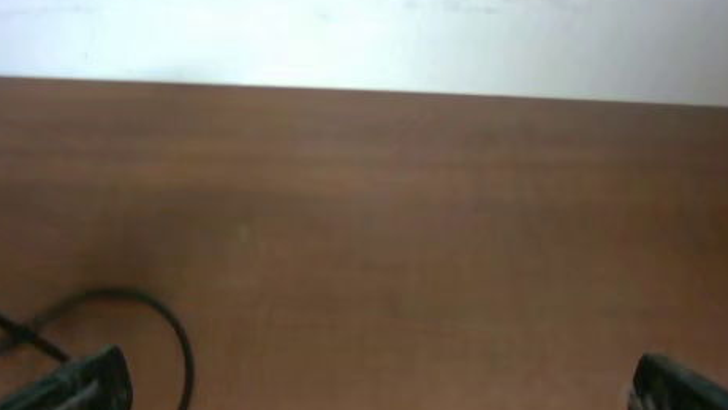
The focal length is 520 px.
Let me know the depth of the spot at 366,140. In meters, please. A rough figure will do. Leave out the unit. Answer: 0.56
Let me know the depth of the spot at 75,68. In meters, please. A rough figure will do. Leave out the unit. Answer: 0.59
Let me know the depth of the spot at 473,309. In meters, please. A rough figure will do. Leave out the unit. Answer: 0.44
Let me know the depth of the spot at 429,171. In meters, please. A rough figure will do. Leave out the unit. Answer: 0.53
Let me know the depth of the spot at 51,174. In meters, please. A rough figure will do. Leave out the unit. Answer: 0.52
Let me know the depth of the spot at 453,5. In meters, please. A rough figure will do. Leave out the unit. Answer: 0.50
